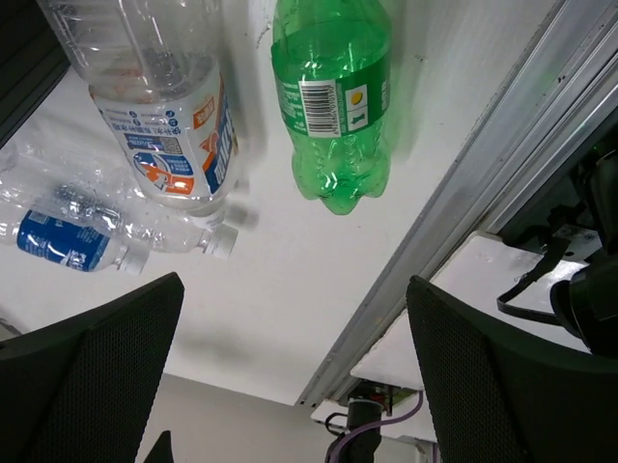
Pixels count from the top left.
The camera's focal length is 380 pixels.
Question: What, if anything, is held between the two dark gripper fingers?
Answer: The gripper isn't holding anything; the space between its fingers is empty.

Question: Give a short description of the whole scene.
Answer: Several plastic bottles, most of them clear, lie on a white surface with a metal rail along one side. Two dark gripper fingers reach in from the lower part of the view, and some cables and dark equipment can be seen beyond the rail.

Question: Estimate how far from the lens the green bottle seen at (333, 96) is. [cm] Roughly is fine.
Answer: 17 cm

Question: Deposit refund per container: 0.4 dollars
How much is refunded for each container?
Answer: The refund is 0.4 dollars per container.

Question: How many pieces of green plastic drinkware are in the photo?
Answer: Just one

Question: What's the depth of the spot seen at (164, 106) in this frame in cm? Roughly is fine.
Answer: 20 cm

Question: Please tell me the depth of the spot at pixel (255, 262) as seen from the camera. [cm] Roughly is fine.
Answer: 42 cm

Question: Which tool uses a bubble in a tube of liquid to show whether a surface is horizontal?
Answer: A spirit level

